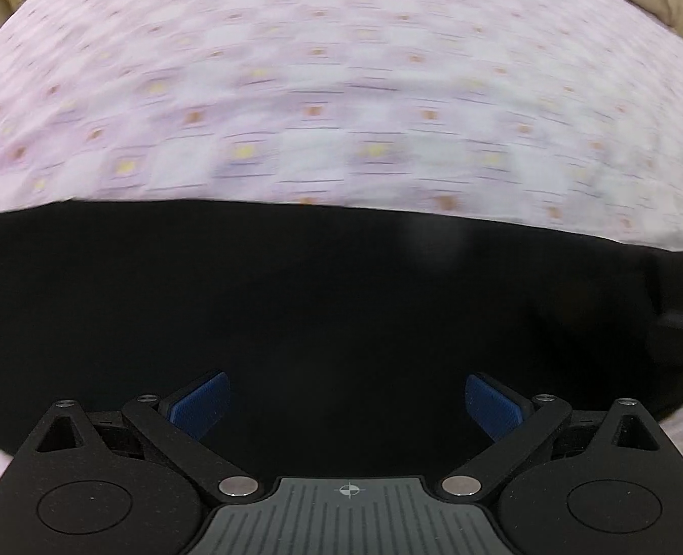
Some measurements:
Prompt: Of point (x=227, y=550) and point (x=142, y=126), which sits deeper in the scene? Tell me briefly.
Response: Point (x=142, y=126) is deeper.

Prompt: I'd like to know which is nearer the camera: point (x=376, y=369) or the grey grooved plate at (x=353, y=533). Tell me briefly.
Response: The grey grooved plate at (x=353, y=533), by the look of it.

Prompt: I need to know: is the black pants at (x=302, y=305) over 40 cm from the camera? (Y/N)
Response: N

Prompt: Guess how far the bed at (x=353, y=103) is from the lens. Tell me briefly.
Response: Close to 25.7 cm.

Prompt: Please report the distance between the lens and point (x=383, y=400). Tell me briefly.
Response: The camera is 18.2 cm from point (x=383, y=400).

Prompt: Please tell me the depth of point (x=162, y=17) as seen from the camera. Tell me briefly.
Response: Estimated at 29.9 cm.

